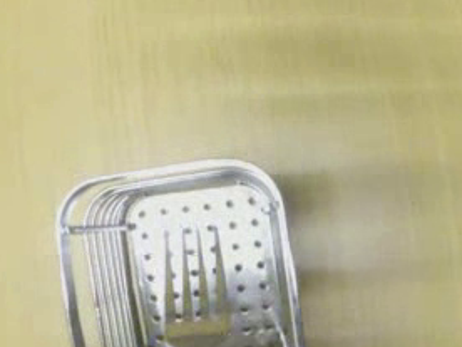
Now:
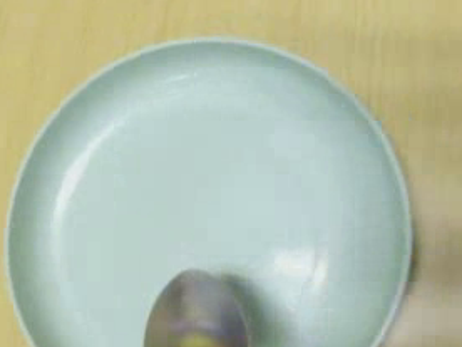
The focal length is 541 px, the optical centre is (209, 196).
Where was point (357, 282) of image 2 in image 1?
out of view
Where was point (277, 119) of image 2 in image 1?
out of view
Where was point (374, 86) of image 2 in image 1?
out of view
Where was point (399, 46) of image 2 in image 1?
out of view
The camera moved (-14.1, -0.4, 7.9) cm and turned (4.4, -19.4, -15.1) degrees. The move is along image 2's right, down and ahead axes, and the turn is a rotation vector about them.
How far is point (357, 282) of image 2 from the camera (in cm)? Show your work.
Same point in image 1: out of view, so can't triangulate
Estimated depth ≈ 23.6 cm
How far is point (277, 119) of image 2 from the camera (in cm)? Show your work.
Same point in image 1: out of view, so can't triangulate
Estimated depth ≈ 26.6 cm
